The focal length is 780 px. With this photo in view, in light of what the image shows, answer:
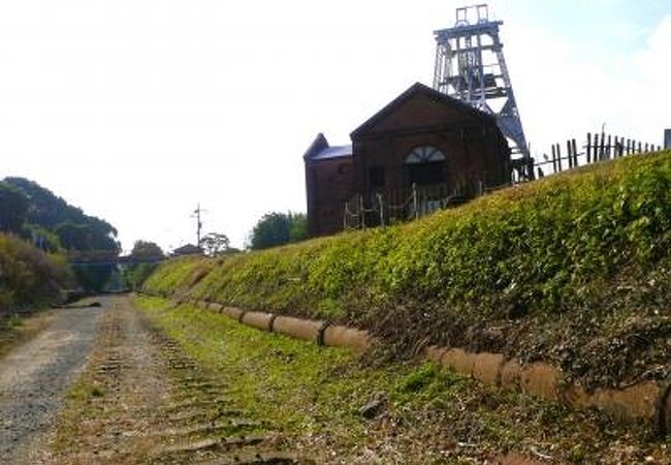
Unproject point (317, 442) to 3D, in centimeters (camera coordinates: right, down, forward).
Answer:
(-21, 239, 892)

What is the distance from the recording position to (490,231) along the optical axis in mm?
11359

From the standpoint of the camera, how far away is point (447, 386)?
9281 millimetres

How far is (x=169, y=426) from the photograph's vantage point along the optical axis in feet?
34.9

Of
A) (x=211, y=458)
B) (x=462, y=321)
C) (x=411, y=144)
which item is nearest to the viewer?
(x=211, y=458)

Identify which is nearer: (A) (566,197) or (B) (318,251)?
(A) (566,197)

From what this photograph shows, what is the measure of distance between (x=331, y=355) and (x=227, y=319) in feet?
45.1

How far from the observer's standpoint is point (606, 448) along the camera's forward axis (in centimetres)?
614

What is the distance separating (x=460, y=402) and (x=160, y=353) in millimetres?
13837

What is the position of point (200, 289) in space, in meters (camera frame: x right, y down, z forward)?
(-7.20, 3.06, 41.81)

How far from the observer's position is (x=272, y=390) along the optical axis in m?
12.9

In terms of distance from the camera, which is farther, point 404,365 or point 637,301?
point 404,365

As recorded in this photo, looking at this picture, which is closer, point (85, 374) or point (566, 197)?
point (566, 197)

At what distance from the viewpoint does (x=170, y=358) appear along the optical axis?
19625mm

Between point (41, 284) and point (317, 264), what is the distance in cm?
4993

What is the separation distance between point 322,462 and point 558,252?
3734 millimetres

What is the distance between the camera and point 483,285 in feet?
34.7

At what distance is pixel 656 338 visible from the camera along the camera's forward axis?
659cm

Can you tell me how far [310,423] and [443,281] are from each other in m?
3.26

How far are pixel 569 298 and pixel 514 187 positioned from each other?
15.1 ft

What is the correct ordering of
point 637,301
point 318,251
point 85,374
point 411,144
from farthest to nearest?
point 411,144
point 318,251
point 85,374
point 637,301

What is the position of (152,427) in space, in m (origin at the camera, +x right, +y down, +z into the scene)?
(-2.50, 2.66, 10.70)

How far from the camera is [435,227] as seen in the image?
44.9ft
